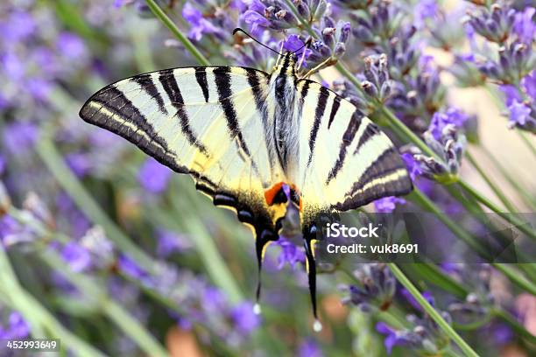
Of the pair the spot at (229, 293) and the spot at (524, 245), the one farther out is the spot at (229, 293).
The estimated depth of the butterfly seen at (256, 143) from the camera is 20.0cm.
The z-distance from the camera to the spot at (517, 19) is 20.1cm.
The distance from the camera to the spot at (217, 6) is 20.5cm.
The direct distance between the spot at (229, 293) and the butterfly seen at (256, 143) works out to 8.9cm.
